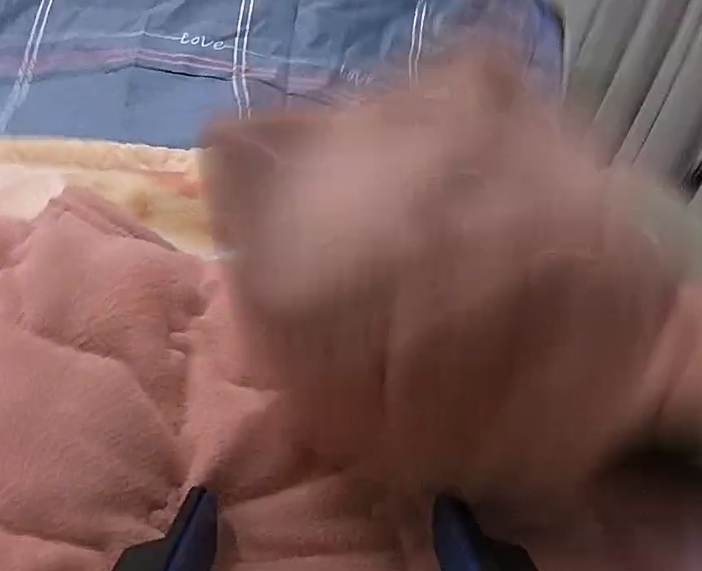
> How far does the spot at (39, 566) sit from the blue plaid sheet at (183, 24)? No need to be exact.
~0.75 m.
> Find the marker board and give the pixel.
I can't tell, because I don't see any marker board.
